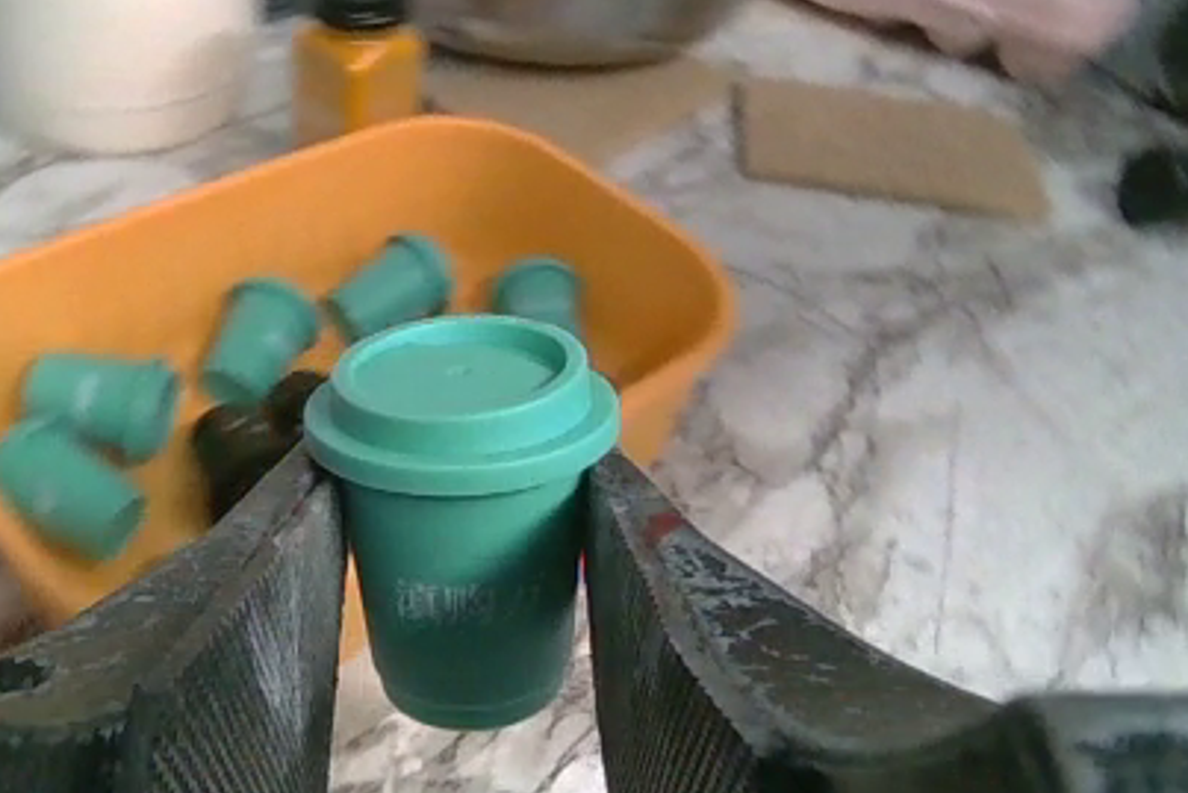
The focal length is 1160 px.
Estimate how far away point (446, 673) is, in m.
0.137
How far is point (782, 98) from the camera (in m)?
0.621
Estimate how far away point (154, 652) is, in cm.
8.2
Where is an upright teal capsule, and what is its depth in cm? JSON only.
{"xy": [467, 502], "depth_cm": 12.4}
